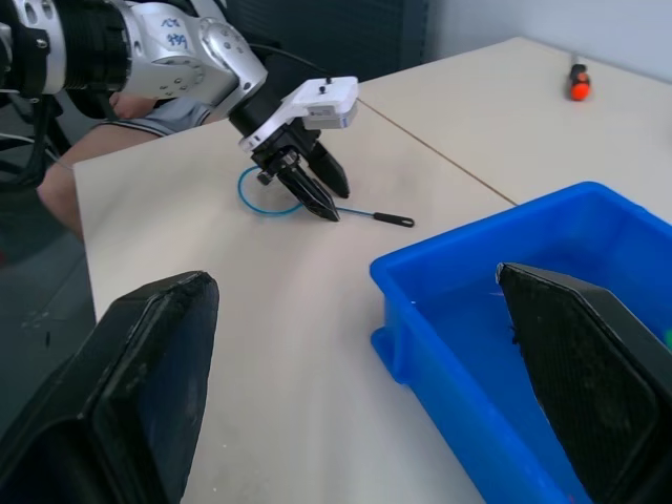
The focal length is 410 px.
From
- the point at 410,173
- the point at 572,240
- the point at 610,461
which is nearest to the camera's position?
the point at 610,461

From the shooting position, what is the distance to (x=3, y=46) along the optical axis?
247 millimetres

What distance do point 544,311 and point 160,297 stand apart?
7.3cm

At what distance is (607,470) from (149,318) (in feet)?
0.252

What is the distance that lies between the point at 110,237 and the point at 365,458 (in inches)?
13.21

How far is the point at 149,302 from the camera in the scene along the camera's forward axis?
0.233ft

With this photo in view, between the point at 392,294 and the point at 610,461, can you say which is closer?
the point at 610,461

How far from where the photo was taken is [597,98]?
0.584 meters

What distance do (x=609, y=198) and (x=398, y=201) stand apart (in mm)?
194

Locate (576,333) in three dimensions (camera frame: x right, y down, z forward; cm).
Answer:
(4.1, 1.4, 6.9)

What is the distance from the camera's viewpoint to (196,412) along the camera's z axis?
0.079 meters

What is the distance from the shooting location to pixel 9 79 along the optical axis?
0.262 meters

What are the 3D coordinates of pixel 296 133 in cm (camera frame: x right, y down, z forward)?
(-3.6, -10.5, 37.3)

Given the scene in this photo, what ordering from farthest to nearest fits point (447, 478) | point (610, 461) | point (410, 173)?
point (410, 173) > point (447, 478) > point (610, 461)

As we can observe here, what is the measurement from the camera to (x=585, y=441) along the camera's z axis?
0.068m

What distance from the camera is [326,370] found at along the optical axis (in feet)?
0.959

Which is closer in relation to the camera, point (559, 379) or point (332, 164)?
point (559, 379)

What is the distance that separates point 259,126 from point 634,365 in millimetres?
350

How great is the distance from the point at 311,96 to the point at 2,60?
214 millimetres

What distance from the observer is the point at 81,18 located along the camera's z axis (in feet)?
0.885

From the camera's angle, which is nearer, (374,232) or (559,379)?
(559,379)

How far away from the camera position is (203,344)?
0.281ft

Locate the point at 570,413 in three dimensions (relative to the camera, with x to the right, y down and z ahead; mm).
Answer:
(41, 29, 72)
